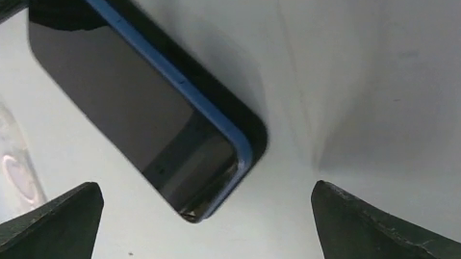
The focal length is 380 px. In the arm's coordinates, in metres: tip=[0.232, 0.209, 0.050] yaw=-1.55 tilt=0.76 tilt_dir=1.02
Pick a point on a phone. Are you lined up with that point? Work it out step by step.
Phone: pixel (148, 96)
Going straight down, the gripper lands at: (232, 171)
Offset right in the picture ~ -0.048 m
Offset up in the picture ~ 0.023 m
Picture right, in the arm's axes = (cos(yaw), sin(yaw)) = (cos(-1.55), sin(-1.55)) = (0.021, -1.000)
Picture up, in the arm's axes = (-sin(yaw), cos(yaw)) = (1.000, 0.021)
Move = offset right * picture right + offset up * picture up = -0.048 * (0.021, -1.000) + 0.023 * (1.000, 0.021) = (0.022, 0.048) m
Target = tip + move = (0.232, 0.209) + (0.022, 0.048) = (0.254, 0.257) m
Distance to move = sqrt(0.022**2 + 0.048**2) = 0.053 m
Lined up (within 0.02 m)? 0.053 >= 0.02, so no
